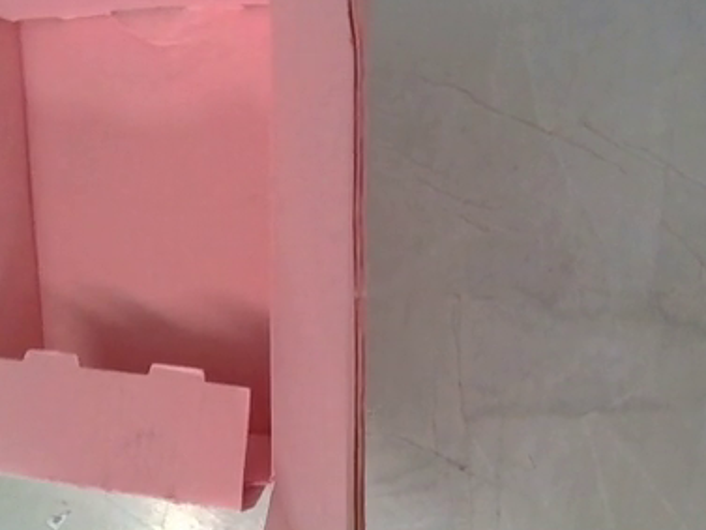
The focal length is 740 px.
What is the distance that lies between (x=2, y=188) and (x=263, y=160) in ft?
0.302

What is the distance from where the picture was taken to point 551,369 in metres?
0.239

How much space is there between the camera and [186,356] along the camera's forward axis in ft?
0.855

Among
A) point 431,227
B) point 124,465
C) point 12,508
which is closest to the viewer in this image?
point 124,465

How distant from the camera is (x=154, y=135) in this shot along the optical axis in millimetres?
258

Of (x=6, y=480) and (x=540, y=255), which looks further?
(x=6, y=480)

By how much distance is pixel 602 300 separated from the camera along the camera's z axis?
9.30 inches

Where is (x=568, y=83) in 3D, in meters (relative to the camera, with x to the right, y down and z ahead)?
(0.069, -0.058, 0.241)

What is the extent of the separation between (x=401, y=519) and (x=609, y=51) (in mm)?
168

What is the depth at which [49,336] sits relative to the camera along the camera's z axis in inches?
10.75

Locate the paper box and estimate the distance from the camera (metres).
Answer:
(137, 206), 0.261 metres

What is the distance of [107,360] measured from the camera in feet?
0.879

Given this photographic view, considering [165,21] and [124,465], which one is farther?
[165,21]

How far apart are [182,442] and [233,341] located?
45 millimetres

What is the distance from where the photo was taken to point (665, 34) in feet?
0.769

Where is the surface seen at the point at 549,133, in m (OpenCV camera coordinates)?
(0.063, -0.042, 0.242)

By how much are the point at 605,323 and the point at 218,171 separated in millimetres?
138

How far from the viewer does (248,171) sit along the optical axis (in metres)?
0.252
